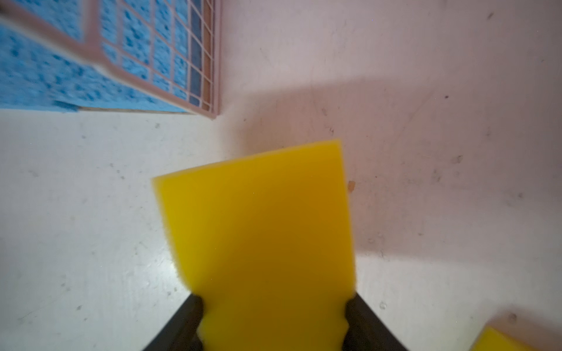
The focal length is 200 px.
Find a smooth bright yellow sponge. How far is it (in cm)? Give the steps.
Position in the image: (256, 216)
Opposite edges: (180, 275), (351, 242)
Apparent size = sqrt((351 - 180)^2 + (275 - 242)^2) = 174 px
True size ≈ 6.4 cm
Distance from the camera = focal length * true size / apparent size = 200 * 6.4 / 174 = 7.4 cm
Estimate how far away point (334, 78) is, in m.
0.119
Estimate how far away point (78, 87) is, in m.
0.105
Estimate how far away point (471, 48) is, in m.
0.111
